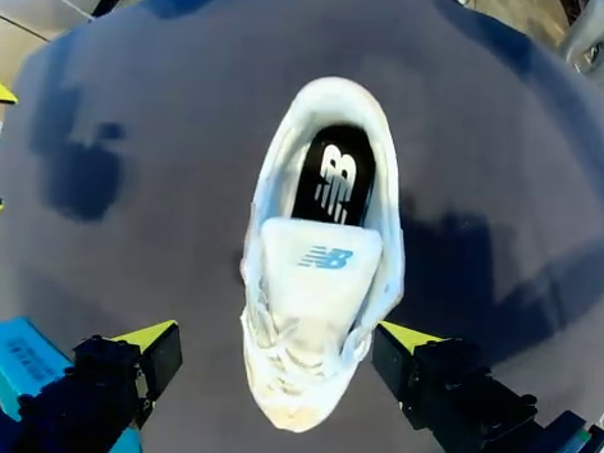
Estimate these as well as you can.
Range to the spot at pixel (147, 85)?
10.6 inches

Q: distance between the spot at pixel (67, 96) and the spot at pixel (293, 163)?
17.9 inches

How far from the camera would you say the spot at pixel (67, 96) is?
11.6 inches

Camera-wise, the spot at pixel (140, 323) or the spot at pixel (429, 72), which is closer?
The spot at pixel (429, 72)

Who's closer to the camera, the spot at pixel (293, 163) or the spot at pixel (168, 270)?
The spot at pixel (293, 163)

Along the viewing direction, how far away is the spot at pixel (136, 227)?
10.7 inches

